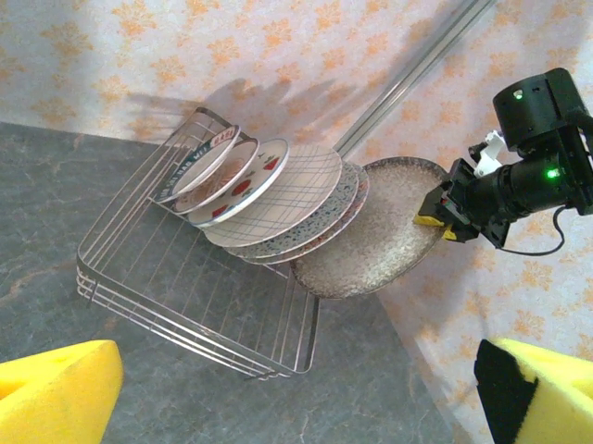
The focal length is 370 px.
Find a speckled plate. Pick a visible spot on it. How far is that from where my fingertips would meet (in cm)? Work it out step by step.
Where the fingertips would meet: pixel (296, 357), depth ≈ 9.4 cm
Speckled plate: pixel (382, 244), depth ≈ 52.0 cm
Ahead = object depth - fingertip depth = 52.0 - 9.4 = 42.6 cm
Right of the fingertips ≈ 12.8 cm
Down from the fingertips ≈ -0.4 cm
Straight-line distance = √(ahead² + right² + down²) = √(42.6² + 12.8² + (-0.4)²) = 44.5 cm
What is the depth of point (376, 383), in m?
0.665
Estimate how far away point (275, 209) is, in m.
0.557
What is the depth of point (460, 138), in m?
0.752
